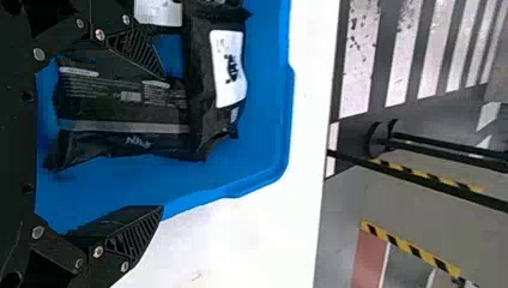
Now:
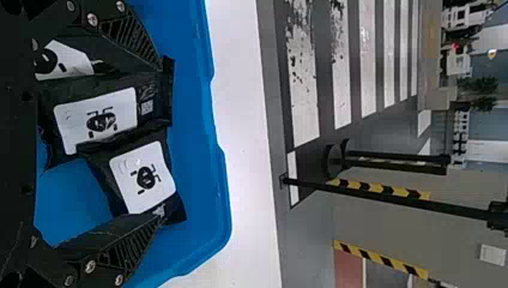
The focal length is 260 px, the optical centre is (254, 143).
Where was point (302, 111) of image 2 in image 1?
[354, 80]
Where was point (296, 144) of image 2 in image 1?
[341, 115]
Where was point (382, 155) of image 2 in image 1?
[433, 142]
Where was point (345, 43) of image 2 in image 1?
[417, 11]
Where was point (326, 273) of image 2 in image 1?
[348, 250]
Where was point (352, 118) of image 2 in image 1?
[407, 97]
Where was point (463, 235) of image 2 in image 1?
out of view
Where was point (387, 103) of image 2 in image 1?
[450, 87]
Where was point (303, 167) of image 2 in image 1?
[344, 140]
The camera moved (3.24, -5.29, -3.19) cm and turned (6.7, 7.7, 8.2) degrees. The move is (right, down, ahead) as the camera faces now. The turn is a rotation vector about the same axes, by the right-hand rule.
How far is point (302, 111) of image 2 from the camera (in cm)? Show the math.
Same point in image 1: (354, 80)
Lens distortion: small
Without the rotation = (354, 80) rotated by (-6.7, -7.7, -8.2) degrees = (307, 103)
Parallax in y = 103 - 111 = -8 px, too small to triangulate
Depth ≈ 201.3 cm
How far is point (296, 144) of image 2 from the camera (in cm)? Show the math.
Same point in image 1: (341, 115)
Lens distortion: small
Without the rotation = (341, 115) rotated by (-6.7, -7.7, -8.2) degrees = (301, 137)
Parallax in y = 137 - 144 = -7 px, too small to triangulate
Depth ≈ 198.3 cm
